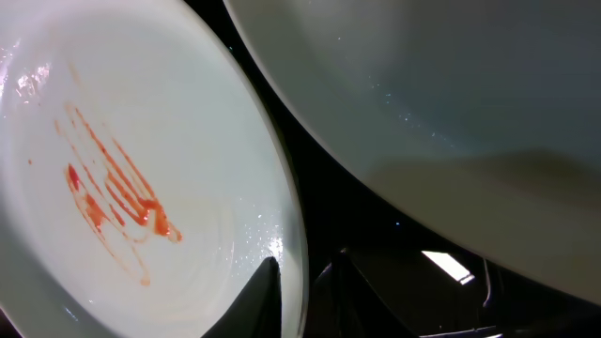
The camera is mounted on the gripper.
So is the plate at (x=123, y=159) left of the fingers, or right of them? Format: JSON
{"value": "left"}

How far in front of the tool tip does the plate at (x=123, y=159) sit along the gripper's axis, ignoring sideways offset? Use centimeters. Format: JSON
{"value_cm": 3.8}

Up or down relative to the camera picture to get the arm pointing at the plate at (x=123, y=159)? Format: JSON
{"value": "up"}

